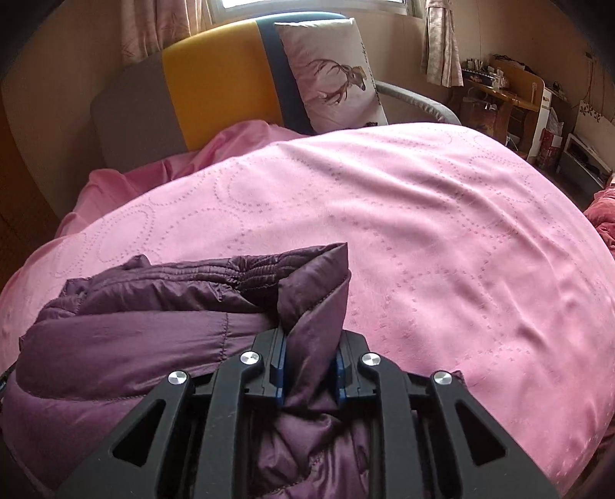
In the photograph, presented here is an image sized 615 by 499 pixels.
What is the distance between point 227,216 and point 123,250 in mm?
174

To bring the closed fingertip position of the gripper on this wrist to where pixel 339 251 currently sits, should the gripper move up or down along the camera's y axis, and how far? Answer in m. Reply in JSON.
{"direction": "up", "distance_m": 0.040}

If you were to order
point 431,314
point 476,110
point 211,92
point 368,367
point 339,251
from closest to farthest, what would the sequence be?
point 368,367, point 339,251, point 431,314, point 211,92, point 476,110

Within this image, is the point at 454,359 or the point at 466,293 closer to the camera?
the point at 454,359

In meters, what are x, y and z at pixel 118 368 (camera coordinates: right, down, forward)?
(-0.120, 0.069, 0.102)

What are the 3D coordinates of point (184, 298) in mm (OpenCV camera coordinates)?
(-82, 26, 141)

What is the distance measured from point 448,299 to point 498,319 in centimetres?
5.1

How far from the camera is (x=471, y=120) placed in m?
1.09

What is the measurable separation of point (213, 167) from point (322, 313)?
0.33 meters

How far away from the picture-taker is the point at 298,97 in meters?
0.74

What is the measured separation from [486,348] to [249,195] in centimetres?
28.7

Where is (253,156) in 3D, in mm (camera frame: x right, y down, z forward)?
(-82, -156, 332)

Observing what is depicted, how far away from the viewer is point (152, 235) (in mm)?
263

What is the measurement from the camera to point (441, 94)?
109.4 centimetres

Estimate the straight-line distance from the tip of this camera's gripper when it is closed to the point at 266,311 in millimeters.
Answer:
29

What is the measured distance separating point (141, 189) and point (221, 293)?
0.92 metres

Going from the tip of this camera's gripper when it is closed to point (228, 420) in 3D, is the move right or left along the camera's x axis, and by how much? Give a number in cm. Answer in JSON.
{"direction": "left", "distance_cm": 2.2}

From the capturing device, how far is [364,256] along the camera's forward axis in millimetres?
204

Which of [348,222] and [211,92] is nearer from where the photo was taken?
[348,222]

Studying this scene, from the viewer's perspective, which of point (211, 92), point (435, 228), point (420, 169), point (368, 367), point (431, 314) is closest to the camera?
point (368, 367)

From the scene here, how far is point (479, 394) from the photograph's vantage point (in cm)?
11.1

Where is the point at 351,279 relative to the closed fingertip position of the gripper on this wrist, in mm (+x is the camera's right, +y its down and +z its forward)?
(35, -20, 63)

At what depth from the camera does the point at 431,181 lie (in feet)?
0.81

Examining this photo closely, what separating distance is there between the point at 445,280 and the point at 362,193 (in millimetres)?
130

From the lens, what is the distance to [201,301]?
0.465ft

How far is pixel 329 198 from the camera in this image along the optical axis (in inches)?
9.88
